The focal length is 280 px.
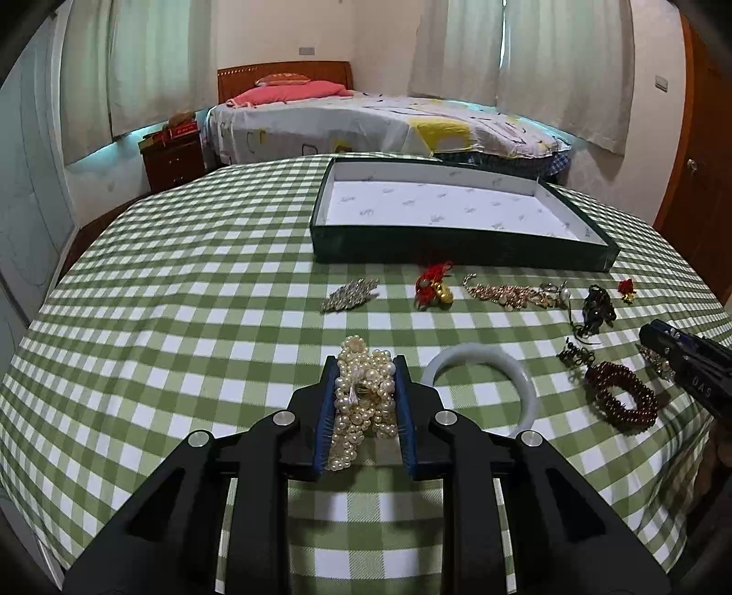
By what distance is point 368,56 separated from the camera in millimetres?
1996

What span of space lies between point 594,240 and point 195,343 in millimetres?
422

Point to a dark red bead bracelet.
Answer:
[613, 369]

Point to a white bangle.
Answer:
(476, 354)

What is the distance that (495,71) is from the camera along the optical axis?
1.28m

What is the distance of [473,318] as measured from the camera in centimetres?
18.7

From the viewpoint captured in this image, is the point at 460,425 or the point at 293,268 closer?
the point at 460,425

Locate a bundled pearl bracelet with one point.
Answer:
(364, 398)

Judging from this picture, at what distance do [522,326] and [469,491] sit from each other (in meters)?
0.16

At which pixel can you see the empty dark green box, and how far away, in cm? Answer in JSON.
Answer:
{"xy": [458, 250], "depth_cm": 22.2}

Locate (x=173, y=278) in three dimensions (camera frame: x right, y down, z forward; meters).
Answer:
(-0.176, -0.016, 0.214)

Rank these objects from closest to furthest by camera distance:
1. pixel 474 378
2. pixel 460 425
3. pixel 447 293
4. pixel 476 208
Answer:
pixel 460 425 < pixel 474 378 < pixel 447 293 < pixel 476 208

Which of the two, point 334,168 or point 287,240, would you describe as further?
point 334,168

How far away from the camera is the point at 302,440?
6.8cm

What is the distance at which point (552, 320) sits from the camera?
186 mm

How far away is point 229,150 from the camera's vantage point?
4.647 feet

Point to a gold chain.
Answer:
(513, 293)

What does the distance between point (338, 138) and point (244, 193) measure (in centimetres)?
45.9

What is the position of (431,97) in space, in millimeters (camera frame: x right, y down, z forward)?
(497, -1520, 1742)

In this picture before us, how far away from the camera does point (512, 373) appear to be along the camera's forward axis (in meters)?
0.15

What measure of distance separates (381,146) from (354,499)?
66.9 cm

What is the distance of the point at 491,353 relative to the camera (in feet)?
0.52

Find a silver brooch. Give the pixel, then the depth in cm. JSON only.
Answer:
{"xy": [350, 295], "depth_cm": 19.6}
